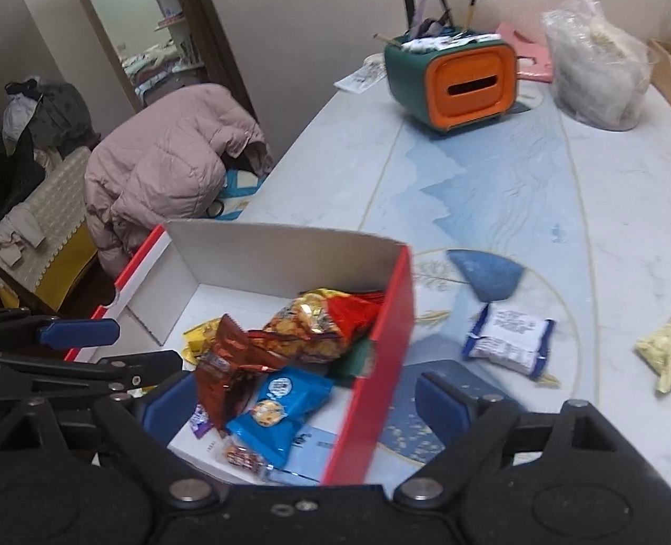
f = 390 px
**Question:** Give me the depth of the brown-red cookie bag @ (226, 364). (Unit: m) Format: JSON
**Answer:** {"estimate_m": 0.327}

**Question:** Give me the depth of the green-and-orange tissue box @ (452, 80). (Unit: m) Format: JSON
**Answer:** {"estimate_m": 0.521}

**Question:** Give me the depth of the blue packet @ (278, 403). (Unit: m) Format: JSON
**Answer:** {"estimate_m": 0.317}

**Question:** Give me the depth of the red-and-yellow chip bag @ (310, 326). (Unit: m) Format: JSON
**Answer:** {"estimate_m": 0.320}

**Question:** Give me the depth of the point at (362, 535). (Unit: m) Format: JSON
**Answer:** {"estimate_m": 0.047}

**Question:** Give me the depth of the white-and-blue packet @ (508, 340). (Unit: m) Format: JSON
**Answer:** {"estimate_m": 0.332}

